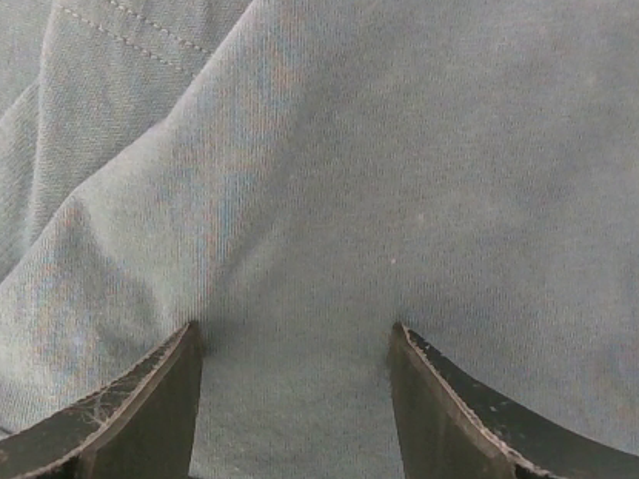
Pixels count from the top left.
Query: How far is the cloth at (459, 150) from where the picture was taken in millimeters? Roughly is fine. Digits only.
Result: 145
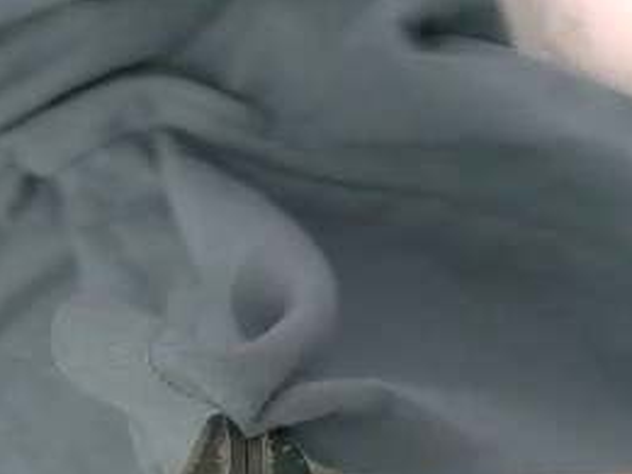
Query: How far is the surface at (66, 275) from where the picture was taken in millimeters? Roughly is fine. Digits only.
Result: 312
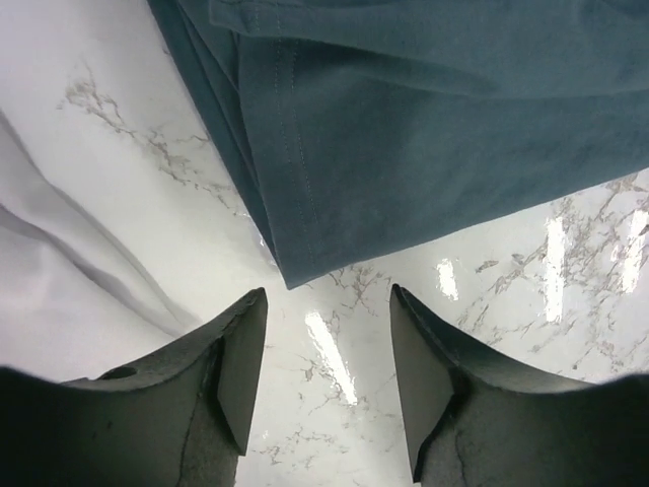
Query: How far is the white cloth at (61, 264) from where the picture was taken in millimeters? Roughly is fine. Digits only.
Result: 168
